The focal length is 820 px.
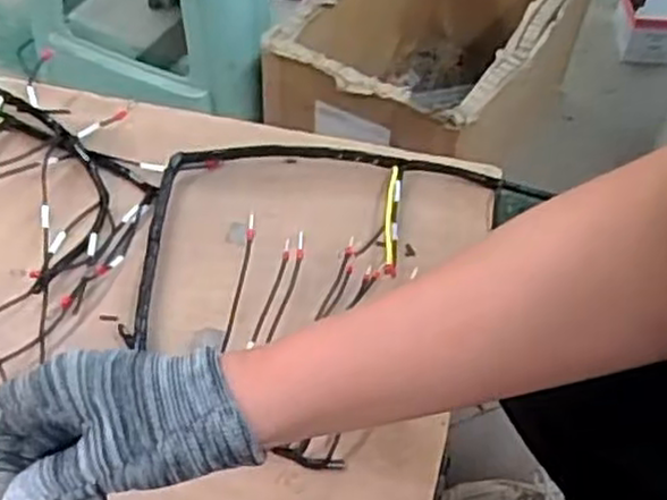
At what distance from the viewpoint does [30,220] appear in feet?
2.204

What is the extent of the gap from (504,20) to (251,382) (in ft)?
3.256

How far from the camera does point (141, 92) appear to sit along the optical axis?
104.4 centimetres

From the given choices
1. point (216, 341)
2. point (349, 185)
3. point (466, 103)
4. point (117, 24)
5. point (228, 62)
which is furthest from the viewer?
point (117, 24)

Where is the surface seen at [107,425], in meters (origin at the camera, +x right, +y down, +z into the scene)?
(-0.097, 0.076, 0.345)

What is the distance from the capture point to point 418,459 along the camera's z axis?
1.763 ft

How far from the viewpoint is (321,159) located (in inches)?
28.16

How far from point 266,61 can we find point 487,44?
0.470 metres

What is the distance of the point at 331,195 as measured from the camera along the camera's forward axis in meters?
0.709

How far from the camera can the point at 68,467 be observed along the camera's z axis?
347mm

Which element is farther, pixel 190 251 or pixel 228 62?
pixel 228 62

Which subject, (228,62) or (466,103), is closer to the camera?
(466,103)

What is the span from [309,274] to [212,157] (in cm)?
14.4

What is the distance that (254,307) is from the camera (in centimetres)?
62.4

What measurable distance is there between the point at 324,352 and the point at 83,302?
0.316 meters

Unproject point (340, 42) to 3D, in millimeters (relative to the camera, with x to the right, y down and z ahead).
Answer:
(9, -269, 1133)

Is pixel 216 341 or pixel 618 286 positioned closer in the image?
pixel 618 286

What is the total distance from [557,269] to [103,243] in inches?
15.76

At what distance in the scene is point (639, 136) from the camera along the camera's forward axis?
1266 millimetres

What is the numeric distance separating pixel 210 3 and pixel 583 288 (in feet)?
2.355

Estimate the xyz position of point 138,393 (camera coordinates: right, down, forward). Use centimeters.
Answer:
(-8.4, 6.2, 34.8)

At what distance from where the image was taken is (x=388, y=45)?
1193mm

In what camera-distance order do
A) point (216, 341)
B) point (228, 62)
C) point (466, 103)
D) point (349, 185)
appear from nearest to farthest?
point (216, 341) → point (349, 185) → point (466, 103) → point (228, 62)
